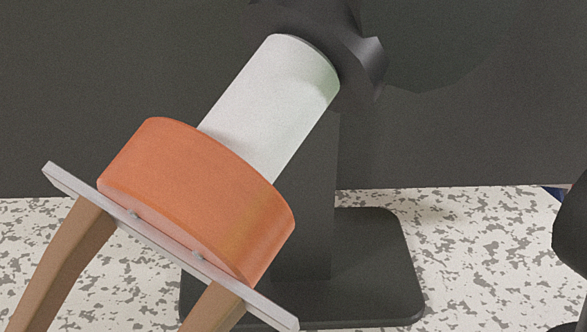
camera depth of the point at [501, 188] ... 85cm
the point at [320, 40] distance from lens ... 33cm
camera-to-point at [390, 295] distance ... 68cm
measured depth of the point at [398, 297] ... 68cm
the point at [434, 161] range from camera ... 66cm
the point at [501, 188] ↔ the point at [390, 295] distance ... 24cm
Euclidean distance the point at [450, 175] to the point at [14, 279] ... 41cm
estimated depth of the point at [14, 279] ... 70cm
